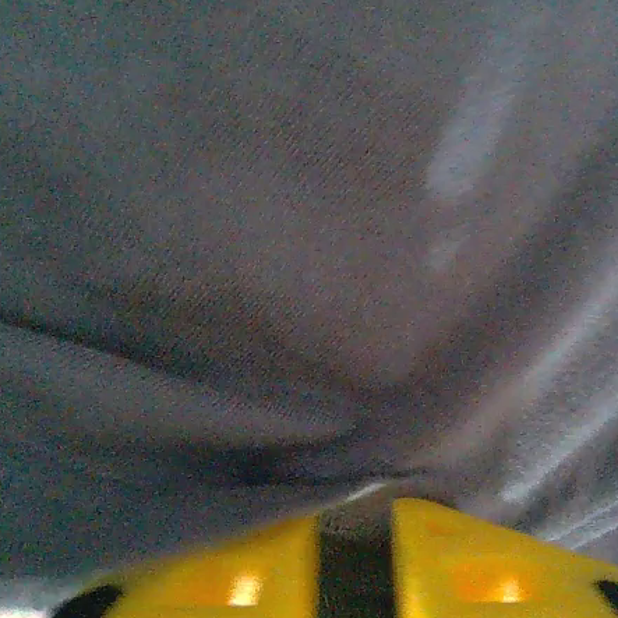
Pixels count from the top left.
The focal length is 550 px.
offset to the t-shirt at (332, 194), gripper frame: 0.1 in left, 2.1 in up and 0.5 in forward
